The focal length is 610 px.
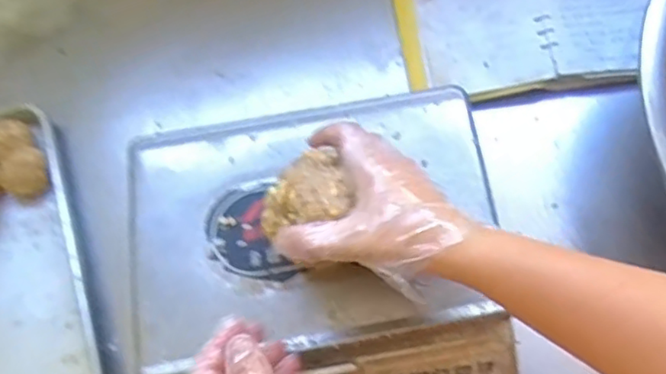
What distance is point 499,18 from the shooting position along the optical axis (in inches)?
28.04

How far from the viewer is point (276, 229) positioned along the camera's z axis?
476mm

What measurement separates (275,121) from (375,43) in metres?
0.23

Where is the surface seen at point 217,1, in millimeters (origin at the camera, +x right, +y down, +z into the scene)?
(-139, -230, 807)

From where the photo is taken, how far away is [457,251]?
395 millimetres

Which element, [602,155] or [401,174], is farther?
[602,155]

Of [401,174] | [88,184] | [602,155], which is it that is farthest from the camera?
[88,184]

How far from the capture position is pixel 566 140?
667 mm

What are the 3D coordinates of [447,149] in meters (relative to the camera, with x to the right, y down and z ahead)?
(0.107, -0.034, 0.560)

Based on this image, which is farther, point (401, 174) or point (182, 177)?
point (182, 177)

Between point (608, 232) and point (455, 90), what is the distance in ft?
0.74

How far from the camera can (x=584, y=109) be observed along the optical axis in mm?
673

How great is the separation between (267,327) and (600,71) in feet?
1.51

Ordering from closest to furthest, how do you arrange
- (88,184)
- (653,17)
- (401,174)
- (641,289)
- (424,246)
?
(641,289) → (424,246) → (401,174) → (653,17) → (88,184)

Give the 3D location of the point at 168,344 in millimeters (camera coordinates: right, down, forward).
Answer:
(-134, 133, 536)

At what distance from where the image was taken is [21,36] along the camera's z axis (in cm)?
80.0

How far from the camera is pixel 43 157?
713 mm

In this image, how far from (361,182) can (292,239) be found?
64 millimetres

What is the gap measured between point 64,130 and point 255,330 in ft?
1.35

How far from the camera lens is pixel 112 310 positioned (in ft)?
2.24

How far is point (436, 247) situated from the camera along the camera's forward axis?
15.73 inches

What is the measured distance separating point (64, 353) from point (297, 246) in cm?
36.0
